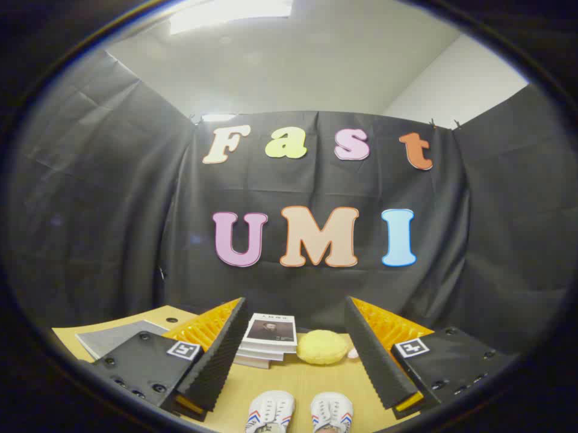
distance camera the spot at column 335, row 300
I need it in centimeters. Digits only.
82.8

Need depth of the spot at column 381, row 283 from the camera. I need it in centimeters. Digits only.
80.4

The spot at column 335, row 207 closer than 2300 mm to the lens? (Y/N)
Y.

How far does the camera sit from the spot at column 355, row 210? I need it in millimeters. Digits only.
922

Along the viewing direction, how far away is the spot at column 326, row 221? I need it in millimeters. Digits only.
937

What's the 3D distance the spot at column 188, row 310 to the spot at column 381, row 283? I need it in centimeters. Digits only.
101.7

